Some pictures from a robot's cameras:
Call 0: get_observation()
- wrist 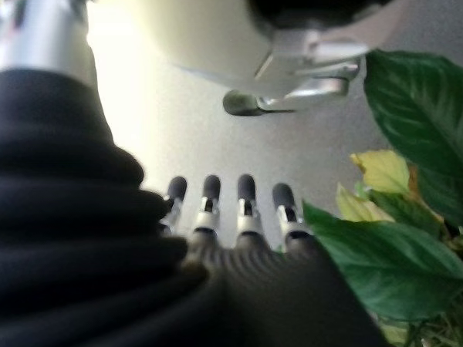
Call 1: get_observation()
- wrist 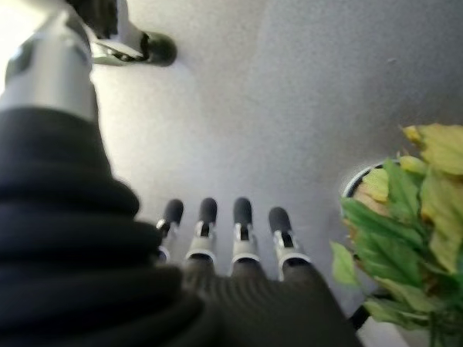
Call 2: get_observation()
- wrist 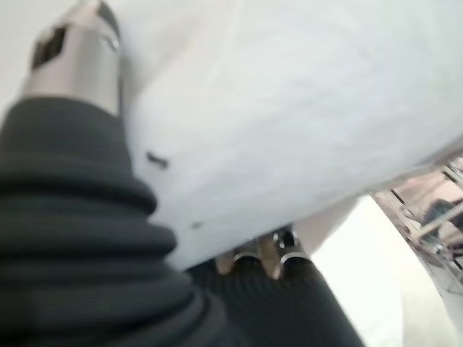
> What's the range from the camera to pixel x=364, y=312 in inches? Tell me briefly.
It's about 18.5 inches away.
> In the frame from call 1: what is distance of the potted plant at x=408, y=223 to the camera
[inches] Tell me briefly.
Somewhere near 15.0 inches.
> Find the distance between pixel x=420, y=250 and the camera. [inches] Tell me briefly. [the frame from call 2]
Maybe 80.7 inches.
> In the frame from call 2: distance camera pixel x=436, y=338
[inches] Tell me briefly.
Pixel x=436, y=338 sits about 26.1 inches away.
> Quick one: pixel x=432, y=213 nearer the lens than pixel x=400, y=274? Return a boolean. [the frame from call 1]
True
